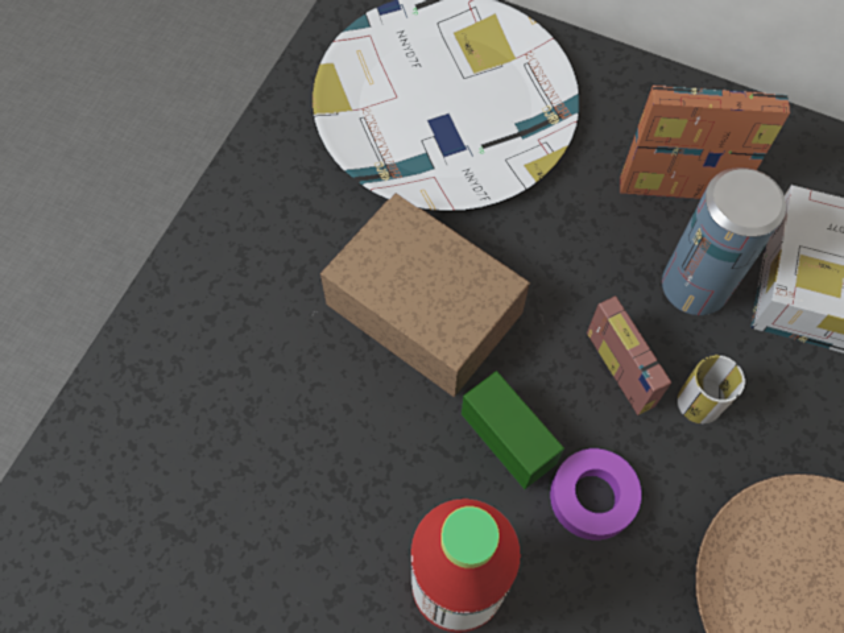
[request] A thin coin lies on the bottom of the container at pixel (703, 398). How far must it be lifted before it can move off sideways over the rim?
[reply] around 4.2 cm
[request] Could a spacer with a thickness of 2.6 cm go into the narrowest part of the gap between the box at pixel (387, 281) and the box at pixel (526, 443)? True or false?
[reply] false
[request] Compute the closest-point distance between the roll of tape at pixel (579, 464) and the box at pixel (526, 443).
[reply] around 0.4 cm
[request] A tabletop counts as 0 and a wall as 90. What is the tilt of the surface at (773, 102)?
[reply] around 0°
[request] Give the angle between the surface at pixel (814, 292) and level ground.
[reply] around 0°
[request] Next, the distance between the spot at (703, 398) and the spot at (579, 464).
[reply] around 9.8 cm
